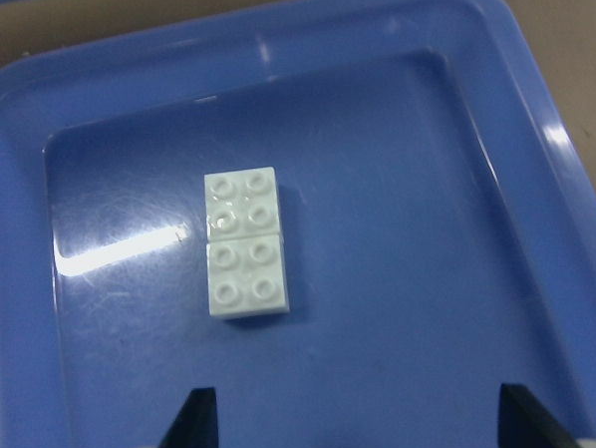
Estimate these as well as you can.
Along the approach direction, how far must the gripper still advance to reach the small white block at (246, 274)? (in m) Approximately 0.041 metres.
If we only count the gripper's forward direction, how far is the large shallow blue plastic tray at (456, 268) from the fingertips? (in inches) 2.3 inches forward.
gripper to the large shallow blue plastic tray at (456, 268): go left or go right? The large shallow blue plastic tray at (456, 268)? right.
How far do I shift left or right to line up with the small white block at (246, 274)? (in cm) For the small white block at (246, 274): 4.4 centimetres to the left.
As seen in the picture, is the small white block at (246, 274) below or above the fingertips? In the picture, the small white block at (246, 274) is above the fingertips.
